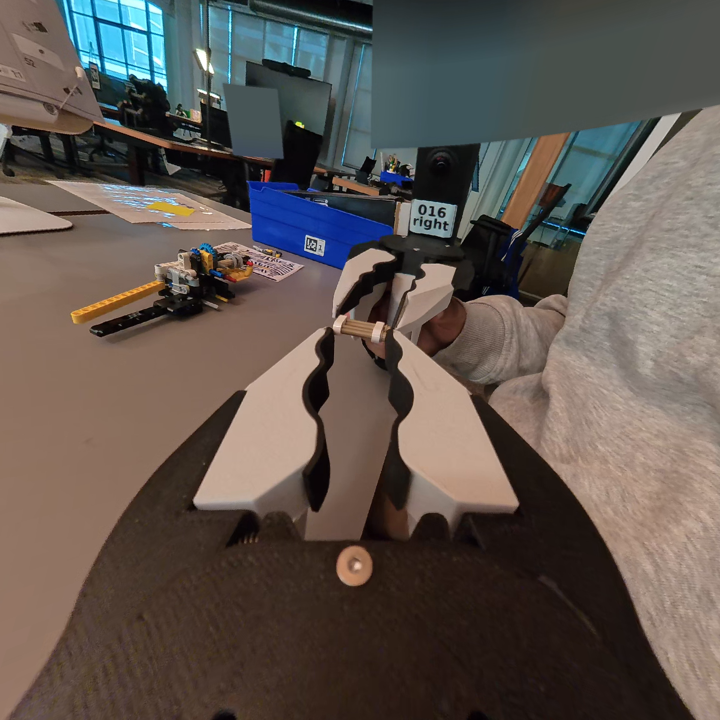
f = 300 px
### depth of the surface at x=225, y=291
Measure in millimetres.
I'd estimate 355 mm.

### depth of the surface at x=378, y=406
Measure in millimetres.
I'd estimate 277 mm.

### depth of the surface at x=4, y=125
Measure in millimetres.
I'd estimate 354 mm.

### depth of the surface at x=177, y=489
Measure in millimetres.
I'd estimate 66 mm.

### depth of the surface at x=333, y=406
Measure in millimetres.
I'd estimate 262 mm.

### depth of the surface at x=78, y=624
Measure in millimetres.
I'd estimate 47 mm.

